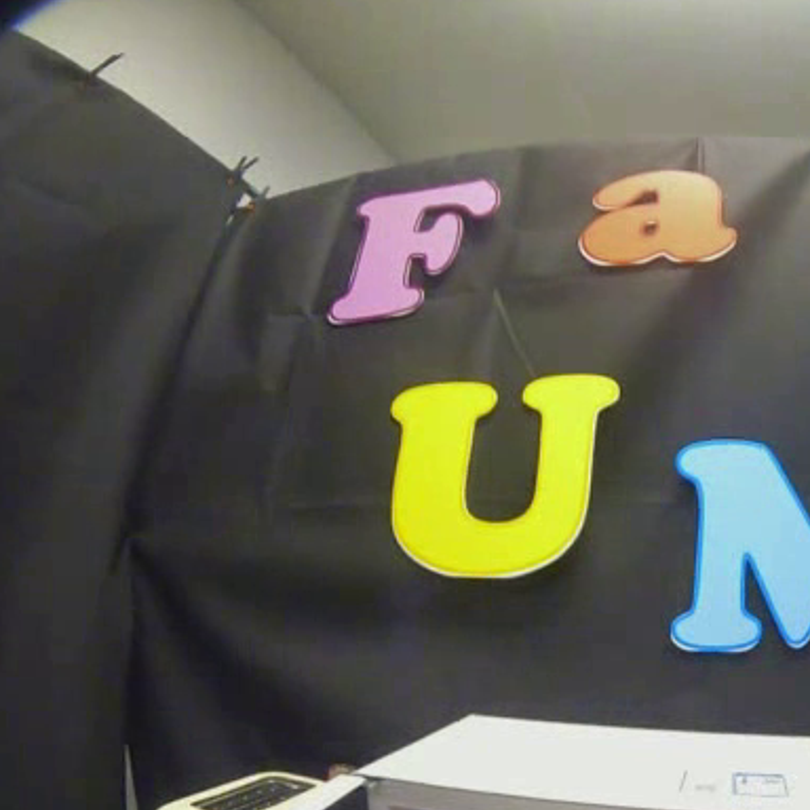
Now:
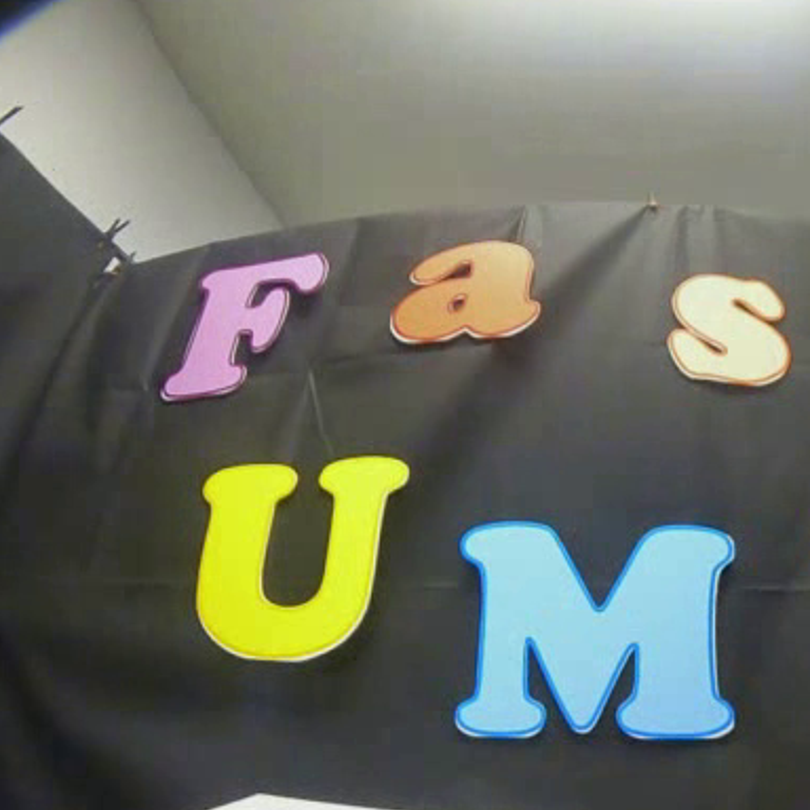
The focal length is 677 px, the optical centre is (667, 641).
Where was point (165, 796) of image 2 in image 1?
[355, 723]
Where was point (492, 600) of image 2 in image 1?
[710, 515]
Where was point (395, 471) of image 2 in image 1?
[605, 388]
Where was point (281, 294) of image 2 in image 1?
[452, 219]
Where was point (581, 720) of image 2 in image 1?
[796, 635]
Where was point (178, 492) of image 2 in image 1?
[359, 414]
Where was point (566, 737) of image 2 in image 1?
[781, 651]
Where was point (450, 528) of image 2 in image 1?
[662, 445]
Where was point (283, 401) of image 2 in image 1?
[469, 322]
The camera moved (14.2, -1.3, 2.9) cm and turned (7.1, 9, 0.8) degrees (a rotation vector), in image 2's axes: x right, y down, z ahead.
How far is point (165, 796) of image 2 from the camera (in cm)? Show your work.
Same point in image 1: (355, 723)
Lens distortion: too large to triangulate
Depth by eye ≈ 76.1 cm
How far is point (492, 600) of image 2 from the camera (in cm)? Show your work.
Same point in image 1: (710, 515)
Lens distortion: too large to triangulate
Depth by eye ≈ 83.9 cm
